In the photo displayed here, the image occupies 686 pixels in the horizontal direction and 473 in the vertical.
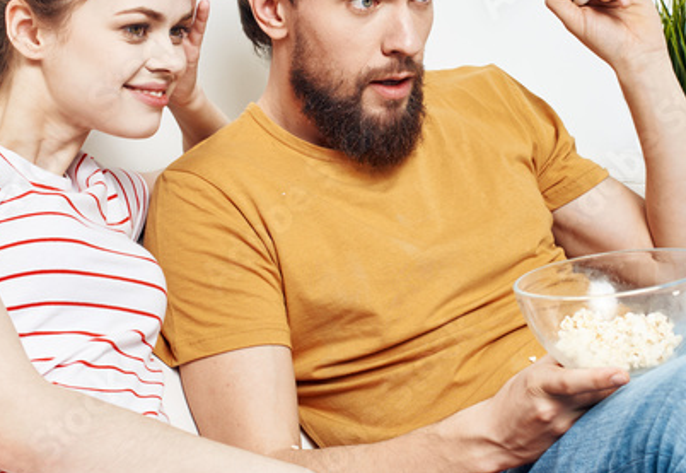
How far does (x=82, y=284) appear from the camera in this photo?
1.48 meters

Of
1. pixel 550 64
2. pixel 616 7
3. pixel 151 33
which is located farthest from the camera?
pixel 550 64

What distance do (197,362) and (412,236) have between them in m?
0.31

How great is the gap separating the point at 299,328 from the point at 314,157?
8.5 inches

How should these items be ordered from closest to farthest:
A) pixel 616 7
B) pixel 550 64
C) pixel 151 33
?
1. pixel 151 33
2. pixel 616 7
3. pixel 550 64

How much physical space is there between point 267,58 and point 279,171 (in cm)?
40

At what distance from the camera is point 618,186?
6.45 feet

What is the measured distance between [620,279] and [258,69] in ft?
2.57

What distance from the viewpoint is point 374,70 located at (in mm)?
1698

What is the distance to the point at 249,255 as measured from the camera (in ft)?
5.33

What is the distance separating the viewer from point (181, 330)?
1.61 meters

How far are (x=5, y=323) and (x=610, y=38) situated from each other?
2.96 ft

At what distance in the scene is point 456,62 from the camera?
2360 mm

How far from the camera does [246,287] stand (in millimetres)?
1609

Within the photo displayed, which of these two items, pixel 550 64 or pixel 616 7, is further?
pixel 550 64

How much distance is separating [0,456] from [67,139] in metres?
0.41

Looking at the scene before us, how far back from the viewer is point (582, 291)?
4.93 ft

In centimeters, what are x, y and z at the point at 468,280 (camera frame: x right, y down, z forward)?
(16, 6, 172)

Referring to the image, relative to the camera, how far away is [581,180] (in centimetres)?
194

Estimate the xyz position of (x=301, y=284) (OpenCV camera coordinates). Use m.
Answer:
(-0.05, 0.06, 1.64)

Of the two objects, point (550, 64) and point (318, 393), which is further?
point (550, 64)

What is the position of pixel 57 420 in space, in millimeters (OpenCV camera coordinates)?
(-260, 168, 1305)

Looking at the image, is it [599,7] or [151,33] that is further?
[599,7]
